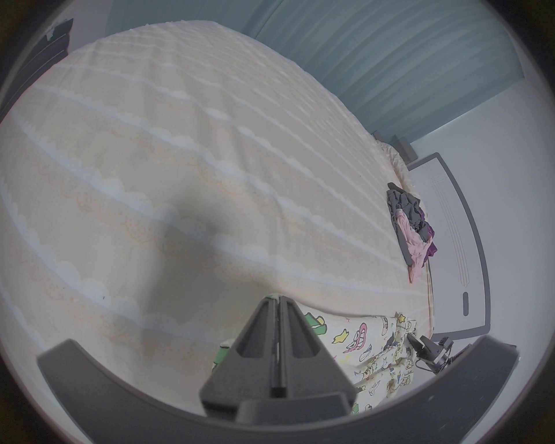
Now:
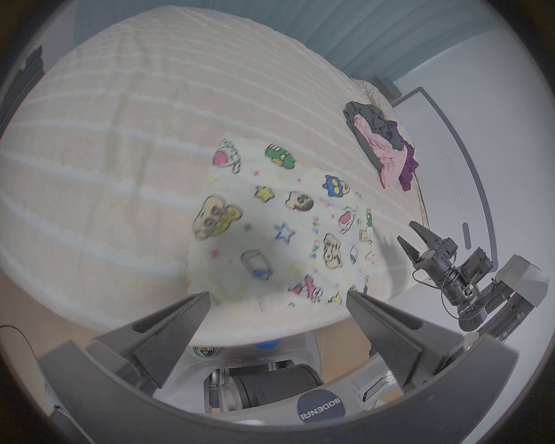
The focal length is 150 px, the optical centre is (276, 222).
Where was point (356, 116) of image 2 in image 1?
[400, 213]
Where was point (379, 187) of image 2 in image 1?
[408, 284]
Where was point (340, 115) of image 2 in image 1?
[385, 209]
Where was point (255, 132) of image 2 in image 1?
[351, 290]
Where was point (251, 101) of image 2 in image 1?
[344, 235]
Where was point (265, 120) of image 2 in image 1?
[355, 265]
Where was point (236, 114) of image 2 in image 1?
[337, 267]
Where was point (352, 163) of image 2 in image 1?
[397, 275]
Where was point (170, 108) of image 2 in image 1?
[272, 276]
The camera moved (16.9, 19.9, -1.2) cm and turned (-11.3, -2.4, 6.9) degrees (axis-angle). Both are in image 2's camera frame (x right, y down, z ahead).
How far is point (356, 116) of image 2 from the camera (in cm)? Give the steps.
Same point in image 1: (400, 213)
Lens distortion: too large to triangulate
Estimated depth ≈ 41.3 cm
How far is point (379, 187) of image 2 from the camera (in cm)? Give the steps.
Same point in image 1: (408, 284)
Lens distortion: too large to triangulate
Estimated depth ≈ 42.7 cm
